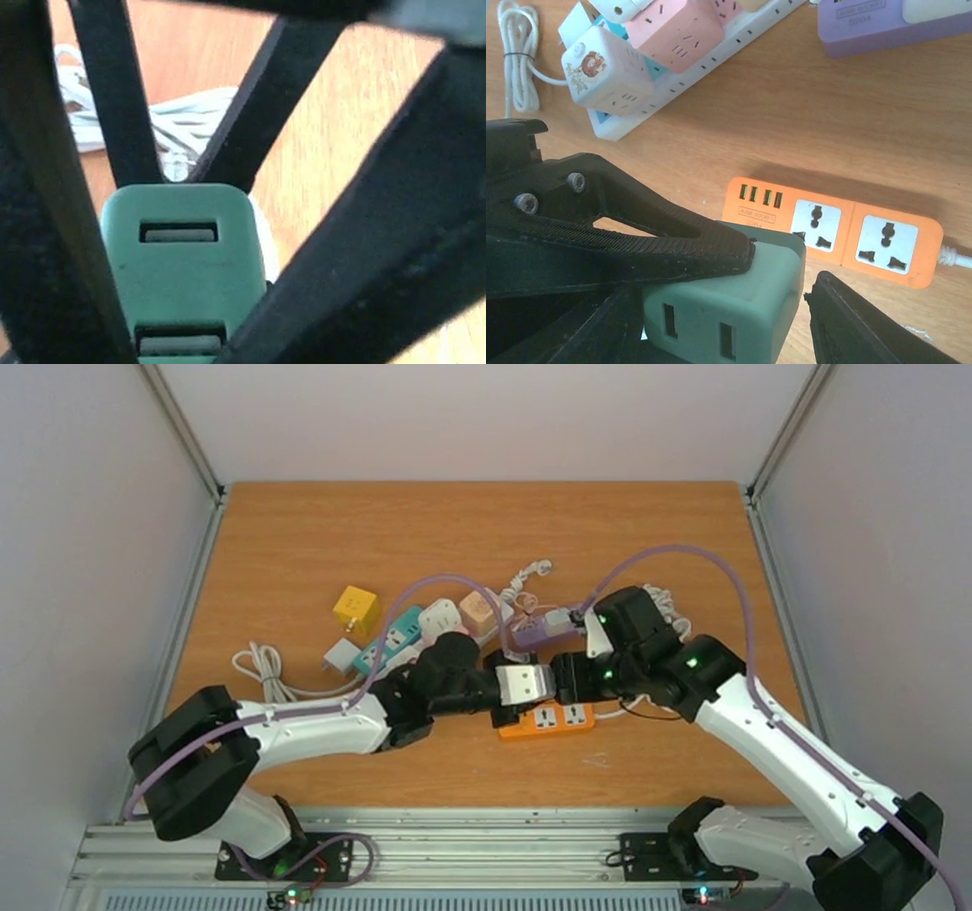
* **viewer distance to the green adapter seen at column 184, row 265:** 81 millimetres
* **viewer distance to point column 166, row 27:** 462 millimetres
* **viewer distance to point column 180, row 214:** 89 millimetres
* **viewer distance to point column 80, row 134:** 372 millimetres
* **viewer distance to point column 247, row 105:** 109 millimetres
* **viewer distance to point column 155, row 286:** 79 millimetres
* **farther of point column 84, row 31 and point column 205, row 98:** point column 205, row 98
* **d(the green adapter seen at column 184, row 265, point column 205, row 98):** 288 millimetres
